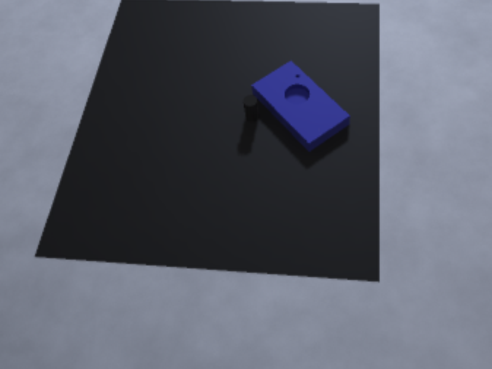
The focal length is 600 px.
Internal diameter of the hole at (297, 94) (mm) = 27
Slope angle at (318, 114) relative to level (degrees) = 0
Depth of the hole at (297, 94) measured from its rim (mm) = 7
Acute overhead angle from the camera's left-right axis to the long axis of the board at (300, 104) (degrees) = 54
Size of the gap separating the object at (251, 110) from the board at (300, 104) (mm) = 11
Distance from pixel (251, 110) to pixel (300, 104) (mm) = 51
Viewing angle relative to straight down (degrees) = 30
